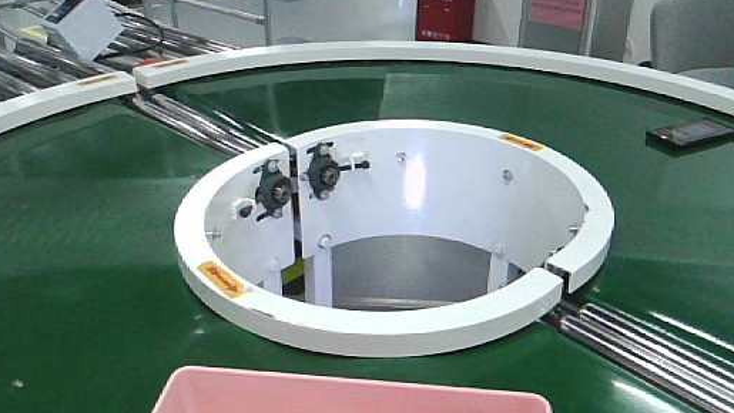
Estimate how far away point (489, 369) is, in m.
0.769
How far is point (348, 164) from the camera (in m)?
1.276
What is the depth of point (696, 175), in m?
1.182
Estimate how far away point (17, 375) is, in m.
0.763
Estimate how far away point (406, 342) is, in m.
0.760
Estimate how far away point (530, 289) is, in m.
0.827
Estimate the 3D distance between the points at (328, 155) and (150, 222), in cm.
33.9
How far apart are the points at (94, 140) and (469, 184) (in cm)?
72.1
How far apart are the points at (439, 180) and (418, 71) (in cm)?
48.8
